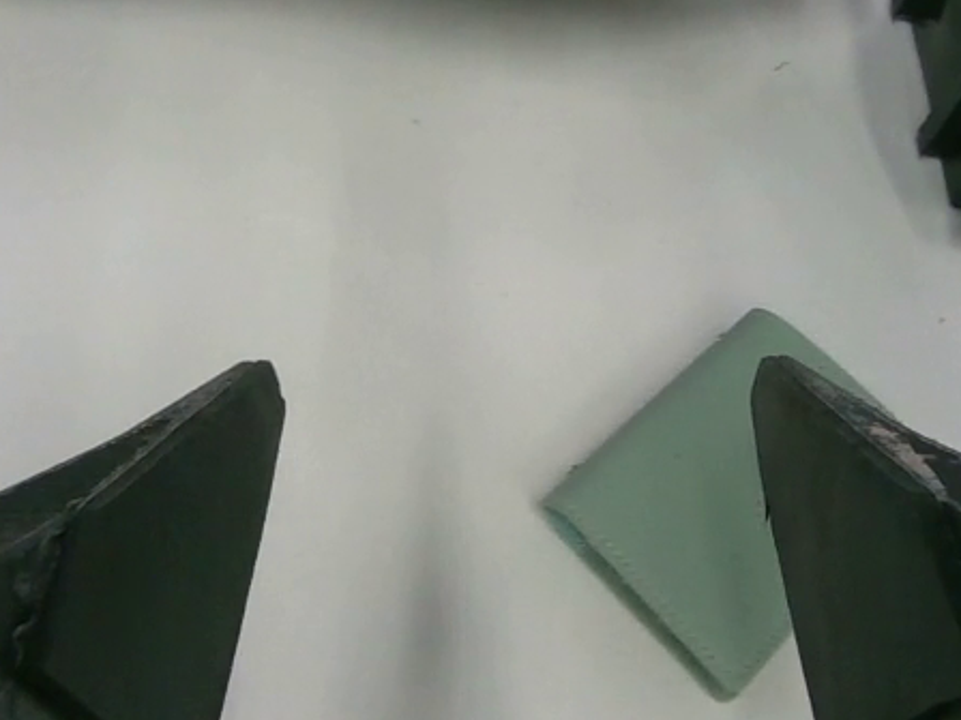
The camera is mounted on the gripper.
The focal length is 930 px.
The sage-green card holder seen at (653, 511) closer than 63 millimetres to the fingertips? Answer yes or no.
No

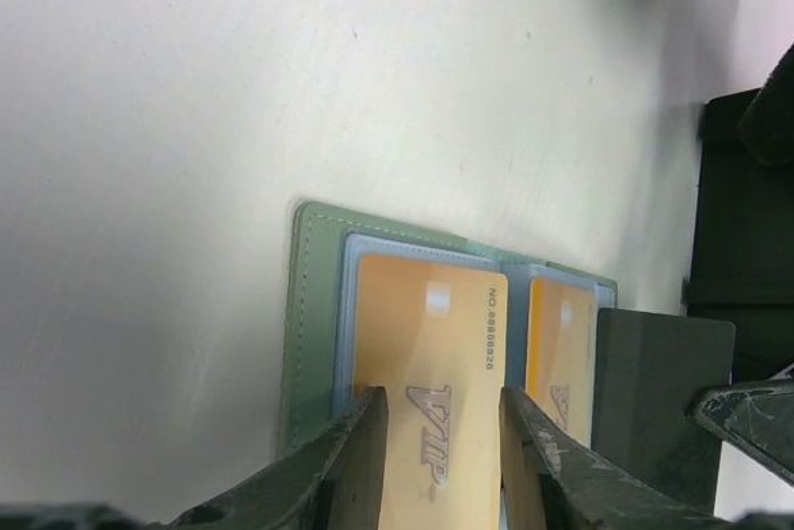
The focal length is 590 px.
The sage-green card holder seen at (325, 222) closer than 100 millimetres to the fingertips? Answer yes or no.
Yes

